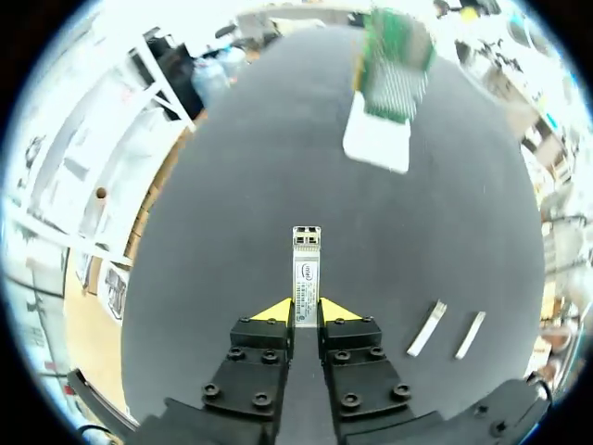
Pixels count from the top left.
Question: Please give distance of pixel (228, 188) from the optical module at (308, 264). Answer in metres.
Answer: 0.149

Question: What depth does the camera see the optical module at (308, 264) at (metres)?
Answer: 0.106

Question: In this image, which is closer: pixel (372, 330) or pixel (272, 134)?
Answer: pixel (372, 330)

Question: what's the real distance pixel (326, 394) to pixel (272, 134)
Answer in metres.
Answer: 0.300

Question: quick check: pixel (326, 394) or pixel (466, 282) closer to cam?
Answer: pixel (326, 394)

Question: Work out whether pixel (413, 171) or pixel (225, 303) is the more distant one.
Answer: pixel (413, 171)

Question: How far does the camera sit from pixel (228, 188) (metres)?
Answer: 0.207

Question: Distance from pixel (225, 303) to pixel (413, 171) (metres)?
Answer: 0.254

